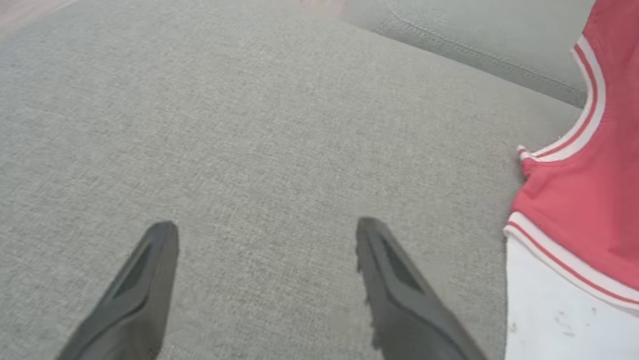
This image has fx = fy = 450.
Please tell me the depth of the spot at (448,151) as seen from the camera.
309 mm
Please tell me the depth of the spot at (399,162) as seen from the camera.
284 mm
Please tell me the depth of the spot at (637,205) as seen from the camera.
283 mm
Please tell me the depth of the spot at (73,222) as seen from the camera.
190 mm
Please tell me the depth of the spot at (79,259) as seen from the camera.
179 mm
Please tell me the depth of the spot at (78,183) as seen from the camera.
205 mm
